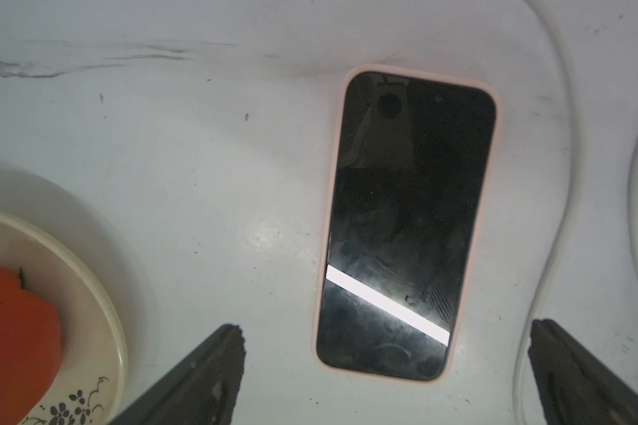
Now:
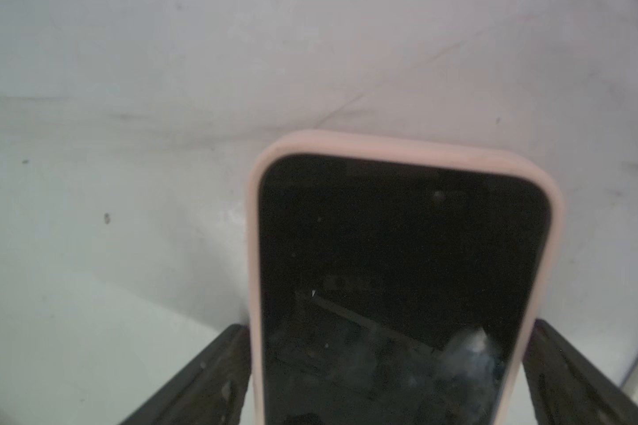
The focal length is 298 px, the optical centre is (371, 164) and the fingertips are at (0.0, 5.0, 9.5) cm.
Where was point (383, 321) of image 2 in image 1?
[404, 178]
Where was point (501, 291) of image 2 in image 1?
[471, 159]
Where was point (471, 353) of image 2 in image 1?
[455, 201]
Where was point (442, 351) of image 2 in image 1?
[438, 199]
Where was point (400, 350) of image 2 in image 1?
[414, 198]
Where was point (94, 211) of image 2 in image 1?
[241, 111]
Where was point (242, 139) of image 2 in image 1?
[332, 73]
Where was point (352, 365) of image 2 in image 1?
[385, 207]
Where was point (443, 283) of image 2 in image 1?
[439, 154]
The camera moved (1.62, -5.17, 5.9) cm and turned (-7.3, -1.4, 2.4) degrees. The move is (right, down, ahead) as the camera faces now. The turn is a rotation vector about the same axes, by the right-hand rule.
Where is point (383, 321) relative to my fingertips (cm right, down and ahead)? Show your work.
Same point in image 1: (404, 178)
Lens distortion: small
Without the rotation = (404, 178) rotated by (7.3, 1.4, -2.4) degrees = (411, 138)
Parallax in y = 138 - 321 = -183 px
Pixels from centre = 138 - 164 = -26 px
Depth = (focal length · move down - pixels from centre · move ahead) / parallax = (298 · (-5.17) - (-26) · 5.9) / (-183) = (-1540.66 - (-153.4)) / (-183) = -1387.26 / (-183) = 7.6 cm
Right of the camera ≈ 0.3 cm
Down from the camera ≈ 3.8 cm
From the fingertips = (right, down, depth) - fingertips = (0.3, 3.8, 7.6) - (0.0, 5.0, 9.5) = (0.3, -1.2, -1.9) cm
Between the fingers? no
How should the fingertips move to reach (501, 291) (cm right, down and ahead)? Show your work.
Same point in image 1: (471, 159)
Lens distortion: small
Without the rotation = (471, 159) rotated by (7.3, 1.4, -2.4) degrees = (479, 116)
Parallax in y = 116 - 291 = -175 px
Pixels from centre = 116 - 164 = -48 px
Depth = (focal length · move down - pixels from centre · move ahead) / parallax = (298 · (-5.17) - (-48) · 5.9) / (-175) = (-1540.66 - (-283.2)) / (-175) = -1257.46 / (-175) = 7.2 cm
Right of the camera ≈ 3.1 cm
Down from the camera ≈ 2.9 cm
From the fingertips = (right, down, depth) - fingertips = (3.1, 2.9, 7.2) - (0.0, 5.0, 9.5) = (3.1, -2.1, -2.3) cm
Between the fingers? no
